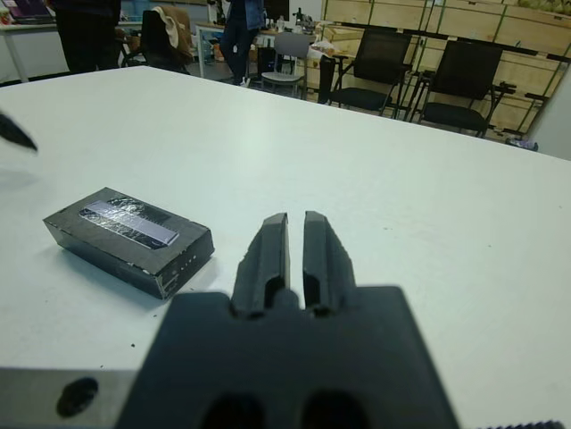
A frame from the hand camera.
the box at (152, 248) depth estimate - 18.8 cm
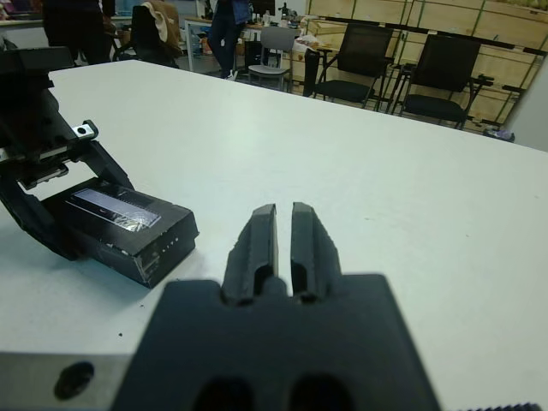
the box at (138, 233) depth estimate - 17.2 cm
